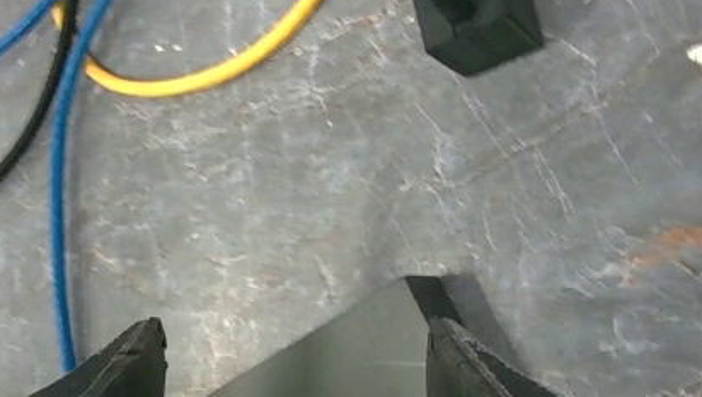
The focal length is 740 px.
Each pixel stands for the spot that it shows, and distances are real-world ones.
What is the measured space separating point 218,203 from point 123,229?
2.12 inches

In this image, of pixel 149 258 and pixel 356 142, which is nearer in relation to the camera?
pixel 356 142

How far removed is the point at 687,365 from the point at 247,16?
7.58 inches

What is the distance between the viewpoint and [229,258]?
10.95 inches

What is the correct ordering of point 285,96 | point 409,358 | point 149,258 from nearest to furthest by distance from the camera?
1. point 409,358
2. point 285,96
3. point 149,258

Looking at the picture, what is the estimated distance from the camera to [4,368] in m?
0.34

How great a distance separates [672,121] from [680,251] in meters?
0.04

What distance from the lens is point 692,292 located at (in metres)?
0.20

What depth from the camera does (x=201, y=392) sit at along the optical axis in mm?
279

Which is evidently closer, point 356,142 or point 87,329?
point 356,142

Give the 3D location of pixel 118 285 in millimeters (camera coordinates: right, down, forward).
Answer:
(-100, 37, 308)

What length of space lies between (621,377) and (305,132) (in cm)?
13.2

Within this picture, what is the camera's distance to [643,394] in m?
0.20

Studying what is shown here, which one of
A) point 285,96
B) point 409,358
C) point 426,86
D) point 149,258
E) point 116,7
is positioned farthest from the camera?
point 116,7

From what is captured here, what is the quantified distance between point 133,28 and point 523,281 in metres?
0.20

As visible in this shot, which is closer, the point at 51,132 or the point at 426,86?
the point at 426,86

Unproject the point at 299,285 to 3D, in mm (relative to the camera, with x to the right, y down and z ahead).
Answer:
(-19, 31, 261)

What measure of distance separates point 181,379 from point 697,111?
0.20m

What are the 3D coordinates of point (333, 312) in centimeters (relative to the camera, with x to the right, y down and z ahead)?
(-0.7, 4.0, 25.3)

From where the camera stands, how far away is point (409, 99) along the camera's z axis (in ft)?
0.81

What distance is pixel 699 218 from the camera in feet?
0.66

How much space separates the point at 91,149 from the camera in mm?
323

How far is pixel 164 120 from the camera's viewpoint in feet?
0.99
